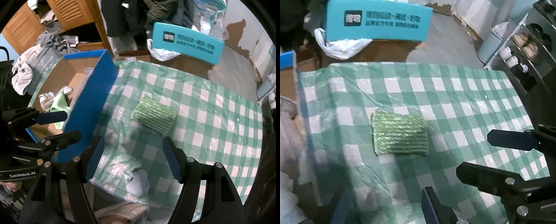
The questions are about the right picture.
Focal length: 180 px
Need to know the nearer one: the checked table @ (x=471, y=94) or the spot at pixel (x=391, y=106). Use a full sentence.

Between the checked table @ (x=471, y=94) and the spot at pixel (x=391, y=106), the one that comes first in depth is the spot at pixel (x=391, y=106).

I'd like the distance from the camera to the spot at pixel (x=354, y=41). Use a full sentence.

The distance from the camera to the spot at pixel (x=354, y=41) comes out to 48.1 centimeters.

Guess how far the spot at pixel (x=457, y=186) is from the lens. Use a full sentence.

The camera sees the spot at pixel (x=457, y=186) at a depth of 30.4 centimeters.

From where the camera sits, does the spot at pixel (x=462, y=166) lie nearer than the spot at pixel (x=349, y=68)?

yes

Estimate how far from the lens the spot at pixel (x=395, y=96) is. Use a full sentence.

Measured from the camera, the spot at pixel (x=395, y=96) is 35.5 centimeters away.

